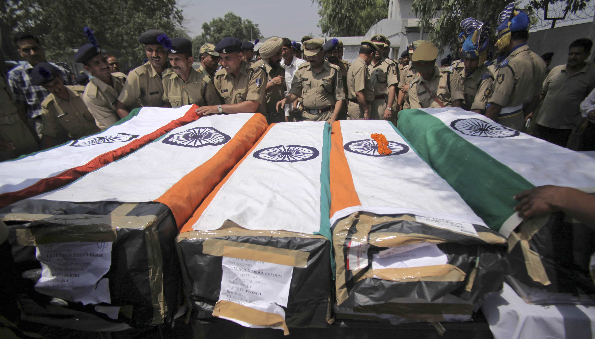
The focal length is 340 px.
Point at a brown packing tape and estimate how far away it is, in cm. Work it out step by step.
Position in the image: (256, 252)
Endpoints: (202, 245), (307, 259)
Size in pixels = √((307 - 202)² + (259 - 245)²) = 106 px
Real size ≈ 36.2 cm
Distance = focal length × real size / size in pixels = 340 × 36.2 / 106 = 116.1 cm
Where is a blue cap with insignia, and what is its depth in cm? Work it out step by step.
Position in the image: (88, 48)
Endpoints: (83, 63), (93, 31)
Size in pixels = √((93 - 83)² + (63 - 31)²) = 34 px
Real size ≈ 24.7 cm
Distance = focal length × real size / size in pixels = 340 × 24.7 / 34 = 247.0 cm
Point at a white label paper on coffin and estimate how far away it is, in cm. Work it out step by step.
Position in the image: (412, 258)
Endpoints: (372, 262), (445, 254)
Size in pixels = √((445 - 372)² + (262 - 254)²) = 73 px
Real size ≈ 25.1 cm
Distance = focal length × real size / size in pixels = 340 × 25.1 / 73 = 116.9 cm
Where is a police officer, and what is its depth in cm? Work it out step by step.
Position in the image: (515, 72)
Endpoints: (513, 3), (513, 128)
Size in pixels = 128 - 3 = 125 px
Real size ≈ 91.3 cm
Distance = focal length × real size / size in pixels = 340 × 91.3 / 125 = 248.3 cm
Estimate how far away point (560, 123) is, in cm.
317.7
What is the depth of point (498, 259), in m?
1.11
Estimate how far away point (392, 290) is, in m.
1.14
